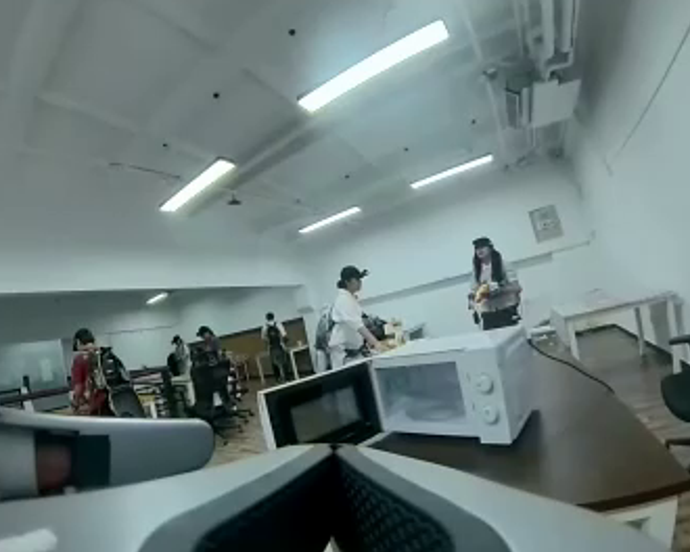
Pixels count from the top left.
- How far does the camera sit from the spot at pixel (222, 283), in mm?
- Approx. 5248 mm.
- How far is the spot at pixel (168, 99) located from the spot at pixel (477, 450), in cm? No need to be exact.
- Approx. 381 cm.
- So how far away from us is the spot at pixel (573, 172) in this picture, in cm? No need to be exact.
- Approx. 425 cm.
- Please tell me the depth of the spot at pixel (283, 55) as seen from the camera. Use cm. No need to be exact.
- Approx. 267 cm.
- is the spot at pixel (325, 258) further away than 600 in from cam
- No.
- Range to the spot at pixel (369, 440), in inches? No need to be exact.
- Approx. 35 in.
